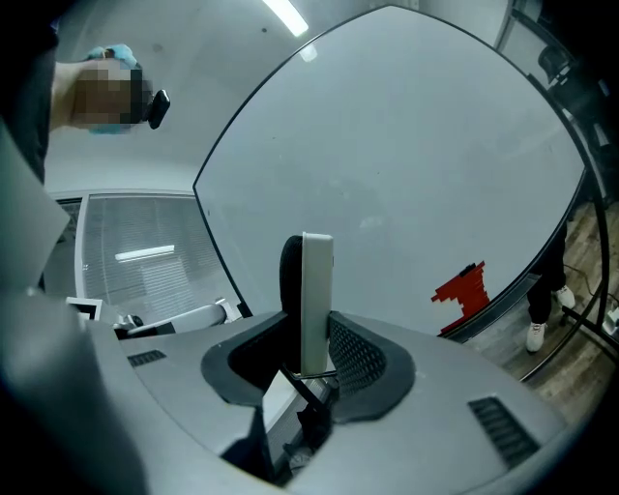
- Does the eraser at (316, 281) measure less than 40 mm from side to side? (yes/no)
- Yes.
